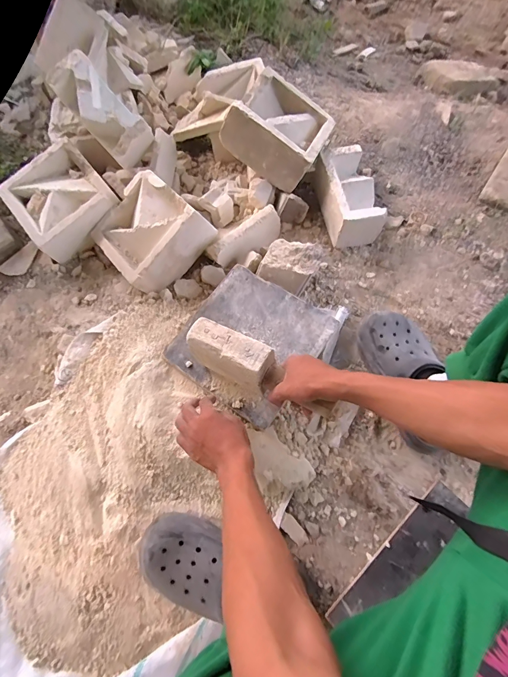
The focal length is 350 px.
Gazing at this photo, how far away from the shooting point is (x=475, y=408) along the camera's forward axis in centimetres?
34.5

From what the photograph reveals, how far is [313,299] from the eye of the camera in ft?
2.519

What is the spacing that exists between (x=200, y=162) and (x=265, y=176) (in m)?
0.241

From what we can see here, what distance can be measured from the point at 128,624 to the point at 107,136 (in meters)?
0.939

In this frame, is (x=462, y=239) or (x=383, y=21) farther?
(x=383, y=21)

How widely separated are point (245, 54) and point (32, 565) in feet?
4.294

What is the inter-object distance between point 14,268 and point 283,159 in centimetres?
64.8

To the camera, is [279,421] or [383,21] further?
[383,21]

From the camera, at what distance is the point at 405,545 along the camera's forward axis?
0.482 metres

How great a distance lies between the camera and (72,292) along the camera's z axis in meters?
0.788

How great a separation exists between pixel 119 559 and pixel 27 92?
1.273 metres

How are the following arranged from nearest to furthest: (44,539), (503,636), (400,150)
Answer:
(503,636), (44,539), (400,150)

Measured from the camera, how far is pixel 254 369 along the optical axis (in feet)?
1.703

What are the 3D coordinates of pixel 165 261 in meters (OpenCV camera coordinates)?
(-0.179, -0.157, 0.717)

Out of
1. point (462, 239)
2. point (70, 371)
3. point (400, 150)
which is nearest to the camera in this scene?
point (70, 371)

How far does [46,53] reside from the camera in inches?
32.30

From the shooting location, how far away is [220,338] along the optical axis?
54.7 cm

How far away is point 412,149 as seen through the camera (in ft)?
2.965

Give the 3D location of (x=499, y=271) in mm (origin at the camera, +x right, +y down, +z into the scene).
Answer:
(530, -144, 764)

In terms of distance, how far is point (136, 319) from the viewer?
71.6 cm

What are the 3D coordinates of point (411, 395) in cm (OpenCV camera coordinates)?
(17.5, 6.4, 39.3)

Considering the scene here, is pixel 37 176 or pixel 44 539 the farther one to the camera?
pixel 37 176

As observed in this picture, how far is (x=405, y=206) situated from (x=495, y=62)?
105.4cm
